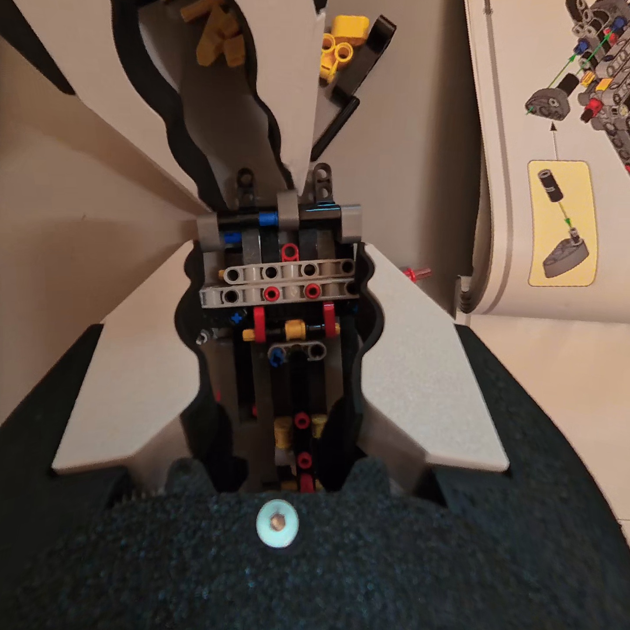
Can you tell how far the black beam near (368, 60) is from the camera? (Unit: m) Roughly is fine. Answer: 0.14
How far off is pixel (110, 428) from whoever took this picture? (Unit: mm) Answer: 66
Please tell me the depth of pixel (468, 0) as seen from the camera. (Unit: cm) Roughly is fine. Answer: 13
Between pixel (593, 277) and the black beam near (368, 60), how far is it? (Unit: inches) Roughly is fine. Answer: 5
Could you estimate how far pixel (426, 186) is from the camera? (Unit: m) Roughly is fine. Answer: 0.16
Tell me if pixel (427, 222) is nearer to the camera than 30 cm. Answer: yes
